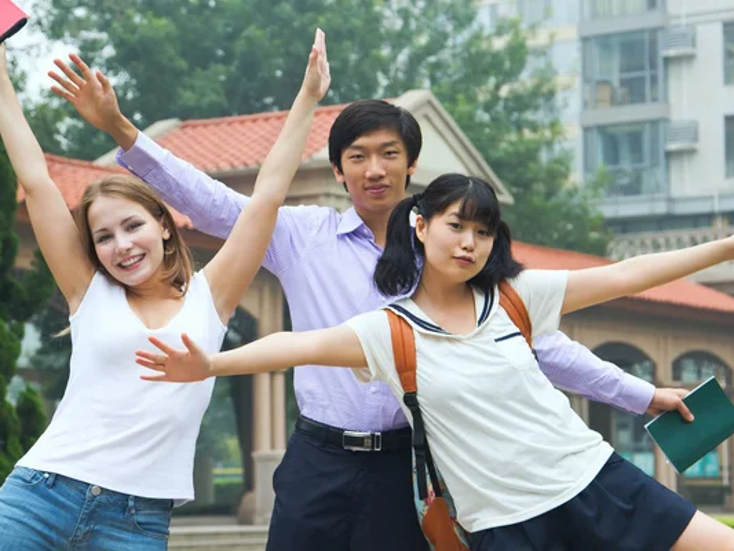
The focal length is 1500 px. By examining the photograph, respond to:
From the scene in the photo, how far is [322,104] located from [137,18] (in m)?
4.72

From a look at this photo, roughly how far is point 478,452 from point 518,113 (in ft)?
96.8

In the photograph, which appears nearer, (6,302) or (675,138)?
(6,302)

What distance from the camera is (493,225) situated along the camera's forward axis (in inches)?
135

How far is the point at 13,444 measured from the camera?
906 centimetres

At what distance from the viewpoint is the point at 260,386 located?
19.2 metres

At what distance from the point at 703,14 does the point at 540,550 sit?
38.4 metres

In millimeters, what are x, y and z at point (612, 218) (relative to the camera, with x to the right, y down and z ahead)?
(6705, -1563, 41003)

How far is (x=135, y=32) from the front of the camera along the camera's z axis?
30388mm

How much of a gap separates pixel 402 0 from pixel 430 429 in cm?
3234

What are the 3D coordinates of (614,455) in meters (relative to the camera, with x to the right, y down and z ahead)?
(0.56, 0.41, 3.41)

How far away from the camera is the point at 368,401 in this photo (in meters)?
3.74

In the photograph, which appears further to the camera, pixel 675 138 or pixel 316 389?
pixel 675 138

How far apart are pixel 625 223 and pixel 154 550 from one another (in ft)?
127

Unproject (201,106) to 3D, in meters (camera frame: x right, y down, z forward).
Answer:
(-3.35, -3.41, 30.34)

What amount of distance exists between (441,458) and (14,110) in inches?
49.8

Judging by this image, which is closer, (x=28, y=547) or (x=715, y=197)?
(x=28, y=547)

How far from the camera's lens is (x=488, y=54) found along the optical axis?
32.1 metres

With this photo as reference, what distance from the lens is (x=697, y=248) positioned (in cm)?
351

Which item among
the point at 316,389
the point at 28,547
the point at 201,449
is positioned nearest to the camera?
the point at 28,547

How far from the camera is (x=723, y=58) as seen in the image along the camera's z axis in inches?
1574

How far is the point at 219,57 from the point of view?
32.1 meters

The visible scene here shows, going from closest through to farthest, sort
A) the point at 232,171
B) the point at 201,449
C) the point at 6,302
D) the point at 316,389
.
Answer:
the point at 316,389, the point at 6,302, the point at 232,171, the point at 201,449
